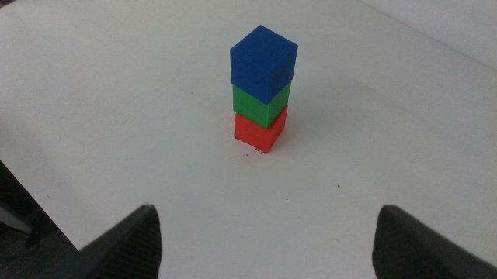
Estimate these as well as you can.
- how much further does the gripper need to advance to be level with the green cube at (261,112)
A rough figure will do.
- Roughly 28 cm.
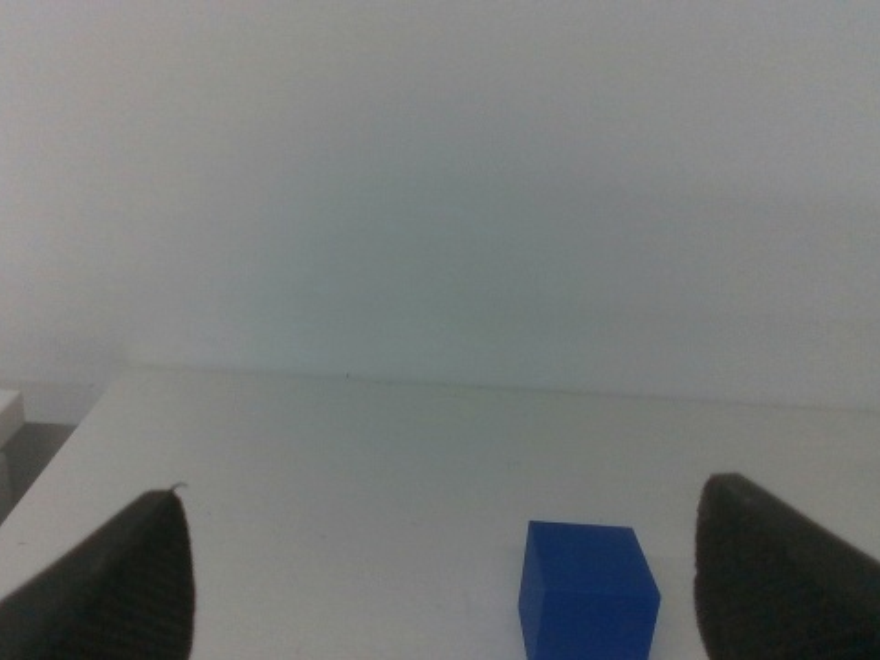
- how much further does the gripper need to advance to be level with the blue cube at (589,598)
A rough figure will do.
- Roughly 19 cm.
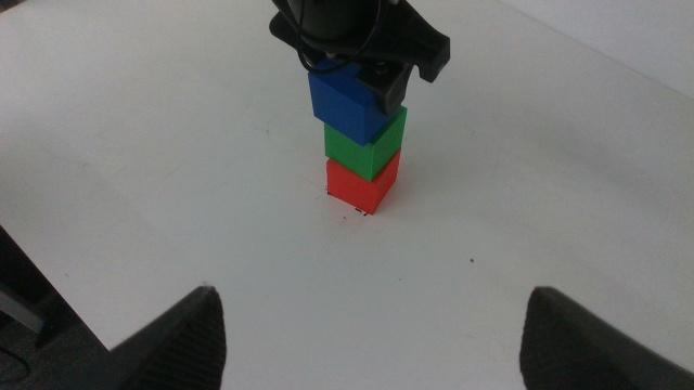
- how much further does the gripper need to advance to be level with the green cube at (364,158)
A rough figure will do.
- Roughly 29 cm.
